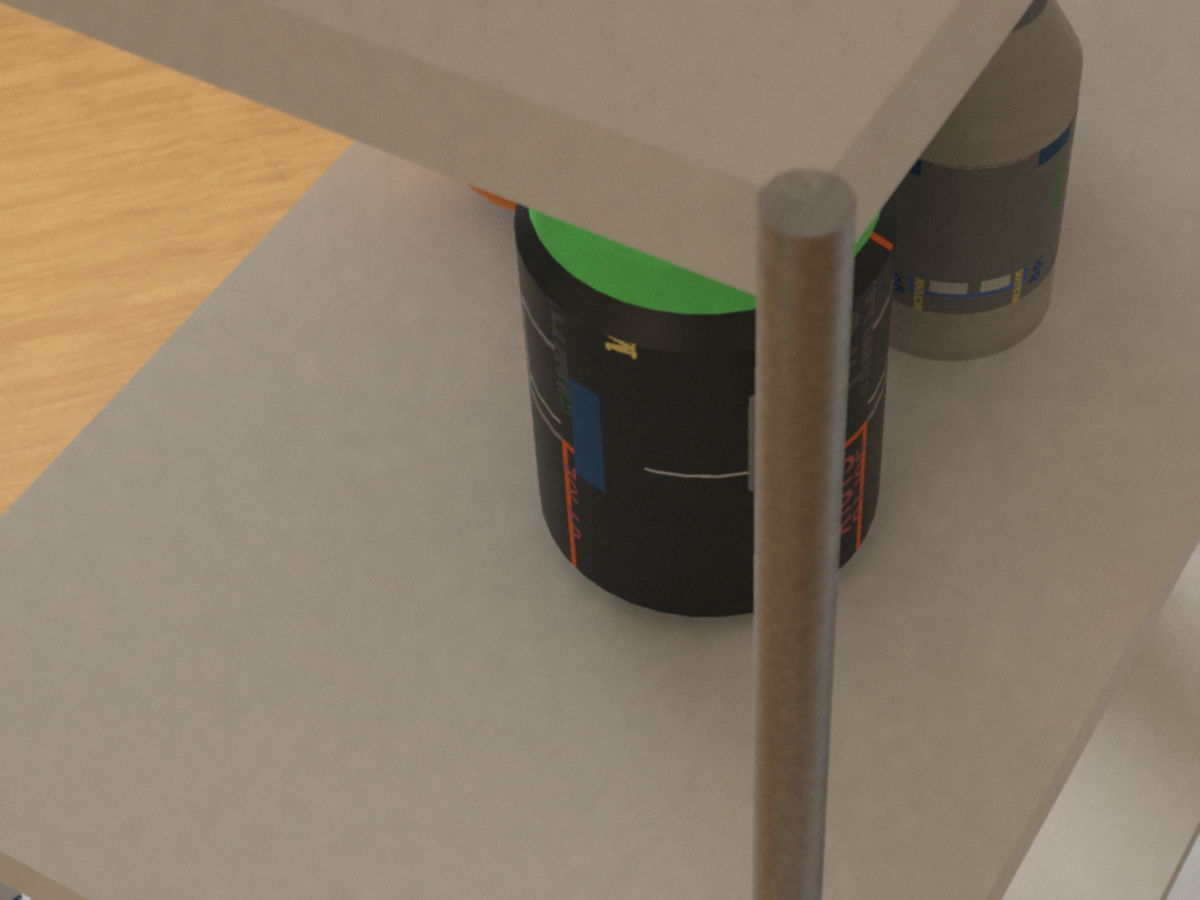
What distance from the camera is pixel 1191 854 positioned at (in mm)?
1024

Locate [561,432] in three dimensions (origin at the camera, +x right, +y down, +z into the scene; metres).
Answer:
(-0.007, -0.003, 0.473)

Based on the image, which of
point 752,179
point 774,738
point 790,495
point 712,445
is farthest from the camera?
point 712,445

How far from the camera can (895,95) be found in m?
0.237

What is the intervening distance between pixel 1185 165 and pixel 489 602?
0.662ft

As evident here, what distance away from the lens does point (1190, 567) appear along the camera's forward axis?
0.812 meters

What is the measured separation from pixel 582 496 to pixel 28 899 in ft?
1.677

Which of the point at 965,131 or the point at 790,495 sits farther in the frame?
the point at 965,131

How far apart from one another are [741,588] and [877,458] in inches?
1.50

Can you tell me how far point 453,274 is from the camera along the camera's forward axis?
1.864ft

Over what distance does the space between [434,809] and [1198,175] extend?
9.48 inches

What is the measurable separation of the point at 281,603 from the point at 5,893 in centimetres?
59.6

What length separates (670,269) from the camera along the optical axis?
1.393 feet

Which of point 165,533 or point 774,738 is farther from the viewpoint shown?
point 165,533

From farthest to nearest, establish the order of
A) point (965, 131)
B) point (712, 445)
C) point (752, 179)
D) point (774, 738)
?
point (965, 131), point (712, 445), point (774, 738), point (752, 179)

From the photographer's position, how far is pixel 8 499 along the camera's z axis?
6.691 feet

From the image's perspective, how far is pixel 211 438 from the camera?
0.539 meters

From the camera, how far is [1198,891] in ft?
3.322

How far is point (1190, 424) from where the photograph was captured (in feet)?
1.737

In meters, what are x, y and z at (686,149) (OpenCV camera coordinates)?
(0.008, -0.028, 0.231)

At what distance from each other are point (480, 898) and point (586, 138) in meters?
0.253

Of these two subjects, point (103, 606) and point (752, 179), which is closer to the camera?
point (752, 179)

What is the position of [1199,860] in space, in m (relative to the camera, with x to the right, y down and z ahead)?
(0.247, 0.169, 1.022)
